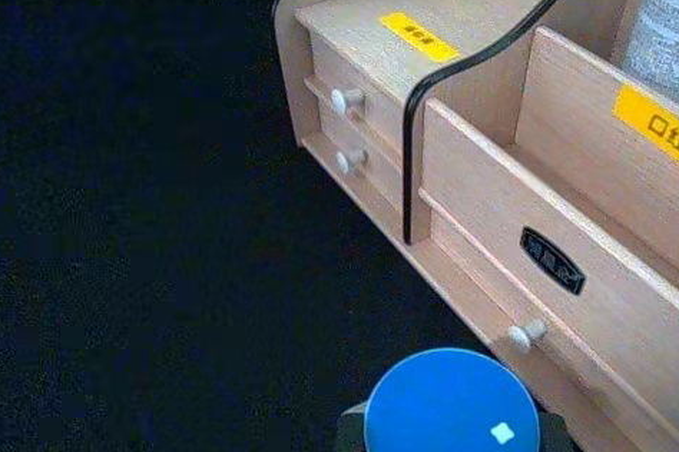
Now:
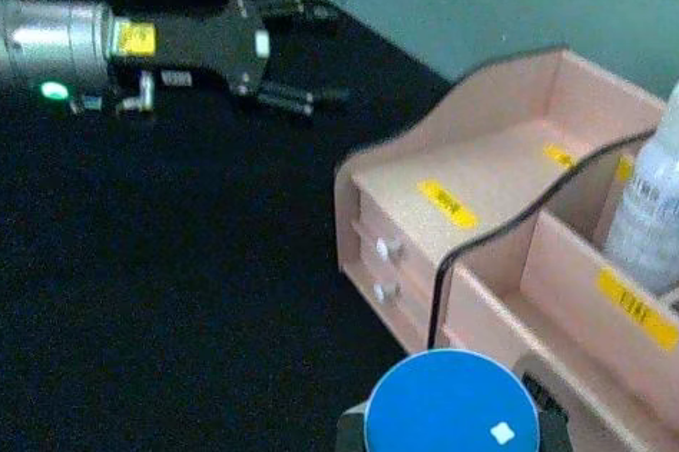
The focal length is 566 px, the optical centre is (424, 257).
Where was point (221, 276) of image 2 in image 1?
[155, 160]
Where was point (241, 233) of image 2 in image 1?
[180, 112]
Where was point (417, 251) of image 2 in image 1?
[381, 95]
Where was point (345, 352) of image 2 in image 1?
[306, 236]
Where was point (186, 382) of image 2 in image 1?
[112, 280]
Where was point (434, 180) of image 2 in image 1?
[402, 12]
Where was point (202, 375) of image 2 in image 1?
[131, 271]
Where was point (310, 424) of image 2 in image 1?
[263, 319]
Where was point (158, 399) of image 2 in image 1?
[76, 302]
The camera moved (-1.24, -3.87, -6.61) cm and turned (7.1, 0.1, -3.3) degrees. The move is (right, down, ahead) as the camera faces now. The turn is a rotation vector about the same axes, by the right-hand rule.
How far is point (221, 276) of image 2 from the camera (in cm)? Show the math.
In image 1: (155, 160)
Lens distortion: small
With the camera's turn undone = (155, 160) rotated by (-7.1, -0.1, 3.3) degrees = (162, 216)
Shift in y = 216 - 276 = -60 px
Pixels from centre = 216 - 257 = -41 px
Depth = (focal length · move down - pixels from centre · move ahead) / shift = (566 · (-3.87) - (-41) · (-6.61)) / (-60) = (-2190.42 - 271.01) / (-60) = -2461.43 / (-60) = 41.0 cm
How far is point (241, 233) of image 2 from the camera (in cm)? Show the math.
In image 1: (180, 112)
Lens distortion: small
With the camera's turn undone = (180, 112) rotated by (-7.1, -0.1, 3.3) degrees = (191, 171)
Shift in y = 171 - 233 = -62 px
Pixels from centre = 171 - 257 = -86 px
Depth = (focal length · move down - pixels from centre · move ahead) / shift = (566 · (-3.87) - (-86) · (-6.61)) / (-62) = (-2190.42 - 568.46) / (-62) = -2758.88 / (-62) = 44.5 cm
